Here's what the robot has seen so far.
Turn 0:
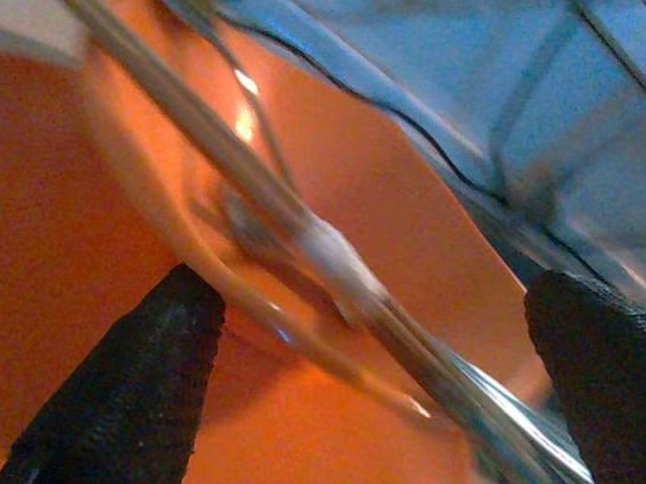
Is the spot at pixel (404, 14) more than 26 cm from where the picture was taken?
Yes

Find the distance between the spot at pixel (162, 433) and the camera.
About 6.9 cm

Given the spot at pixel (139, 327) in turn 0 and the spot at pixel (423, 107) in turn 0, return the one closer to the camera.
The spot at pixel (139, 327) in turn 0

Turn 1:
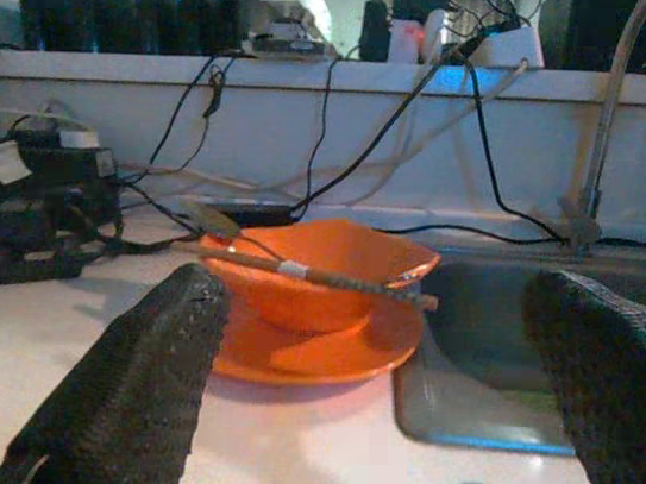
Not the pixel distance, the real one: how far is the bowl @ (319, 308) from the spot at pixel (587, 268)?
About 42.3 cm

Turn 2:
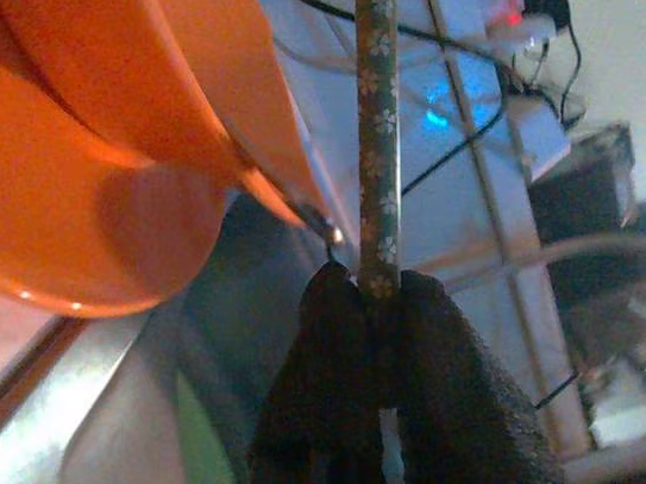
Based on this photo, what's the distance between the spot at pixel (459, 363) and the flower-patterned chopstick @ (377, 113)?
About 4.4 cm

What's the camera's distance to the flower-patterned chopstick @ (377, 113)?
About 8.4 cm

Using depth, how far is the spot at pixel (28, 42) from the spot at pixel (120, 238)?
About 6.4 cm

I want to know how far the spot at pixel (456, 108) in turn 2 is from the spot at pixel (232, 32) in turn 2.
About 28.6 cm

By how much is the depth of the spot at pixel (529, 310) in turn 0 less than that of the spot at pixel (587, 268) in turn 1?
50.1 cm

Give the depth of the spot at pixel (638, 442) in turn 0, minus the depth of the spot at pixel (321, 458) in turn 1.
-19.2 cm

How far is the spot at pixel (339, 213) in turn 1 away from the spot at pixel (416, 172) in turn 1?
About 12.4 cm

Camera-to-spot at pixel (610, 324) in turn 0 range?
About 7.5 cm

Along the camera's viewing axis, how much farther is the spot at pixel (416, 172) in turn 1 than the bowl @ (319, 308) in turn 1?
About 32.8 cm

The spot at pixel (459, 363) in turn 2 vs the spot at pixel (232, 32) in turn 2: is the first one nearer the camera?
Yes

